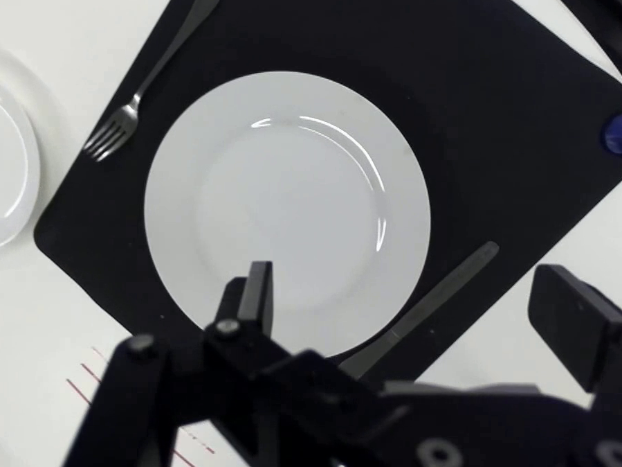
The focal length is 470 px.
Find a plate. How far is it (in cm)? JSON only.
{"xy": [288, 181], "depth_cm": 40.2}
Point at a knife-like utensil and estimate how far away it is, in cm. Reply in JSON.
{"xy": [364, 358], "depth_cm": 41.8}
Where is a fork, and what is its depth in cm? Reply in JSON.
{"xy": [112, 135], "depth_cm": 43.4}
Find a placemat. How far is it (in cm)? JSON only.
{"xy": [499, 104], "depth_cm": 36.4}
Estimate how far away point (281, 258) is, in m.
0.41
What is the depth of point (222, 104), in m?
0.39
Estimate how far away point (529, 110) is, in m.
0.36
